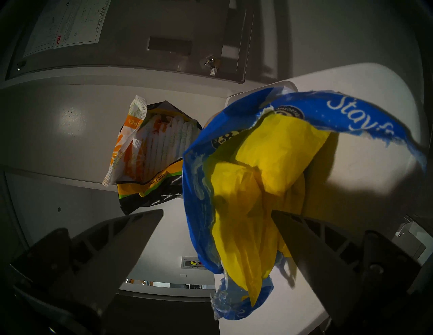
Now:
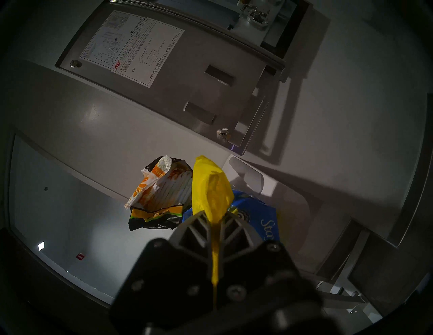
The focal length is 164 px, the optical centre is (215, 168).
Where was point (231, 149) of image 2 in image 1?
[227, 79]
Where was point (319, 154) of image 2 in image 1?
[332, 63]
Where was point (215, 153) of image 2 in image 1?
[208, 104]
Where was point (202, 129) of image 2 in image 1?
[181, 66]
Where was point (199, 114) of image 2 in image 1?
[169, 47]
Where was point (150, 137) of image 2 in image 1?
hidden
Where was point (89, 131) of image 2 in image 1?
[66, 133]
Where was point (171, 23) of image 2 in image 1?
out of view
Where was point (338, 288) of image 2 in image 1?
hidden
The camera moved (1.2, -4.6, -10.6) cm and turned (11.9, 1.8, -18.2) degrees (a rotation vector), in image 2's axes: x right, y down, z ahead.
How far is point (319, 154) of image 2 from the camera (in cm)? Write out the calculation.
Same point in image 1: (332, 63)
Lens distortion: too large to triangulate
Depth by eye ~ 54.4 cm
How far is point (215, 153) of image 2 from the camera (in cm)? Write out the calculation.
Same point in image 1: (208, 104)
Lens distortion: small
Without the rotation = (208, 104) rotated by (-11.9, -1.8, 18.2) degrees = (217, 140)
Shift in y = 140 - 153 = -13 px
Pixels from centre = 140 - 168 = -28 px
Depth = (focal length * move down - pixels from centre * move ahead) / shift = (164 * (-4.6) - (-28) * (-10.6)) / (-13) = (-754.4 - 296.8) / (-13) = -1051.2 / (-13) = 80.9 cm
